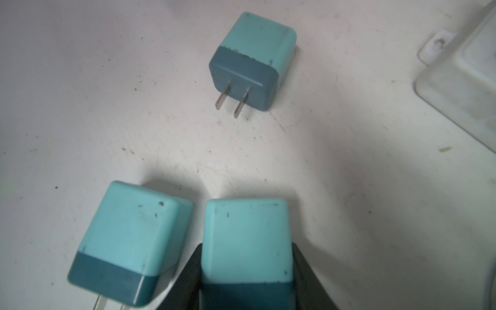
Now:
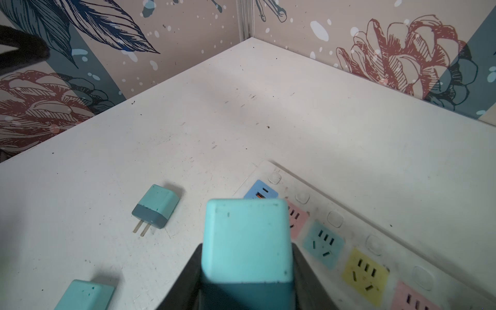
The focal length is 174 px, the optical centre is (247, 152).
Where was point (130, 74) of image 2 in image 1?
out of view
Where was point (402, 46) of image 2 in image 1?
out of view
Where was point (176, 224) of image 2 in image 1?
[292, 107]
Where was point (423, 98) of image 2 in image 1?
out of view
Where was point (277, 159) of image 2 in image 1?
out of view
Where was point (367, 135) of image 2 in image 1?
out of view
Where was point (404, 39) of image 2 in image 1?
out of view
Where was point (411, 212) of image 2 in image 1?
out of view
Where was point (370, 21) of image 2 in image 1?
out of view
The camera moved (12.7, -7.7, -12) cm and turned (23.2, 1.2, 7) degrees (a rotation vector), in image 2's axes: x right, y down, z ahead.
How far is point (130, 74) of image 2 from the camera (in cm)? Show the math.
In image 1: out of view, so can't triangulate
Depth ≈ 48.3 cm
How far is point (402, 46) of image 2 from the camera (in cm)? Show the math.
In image 1: out of view, so can't triangulate
Depth ≈ 36.2 cm
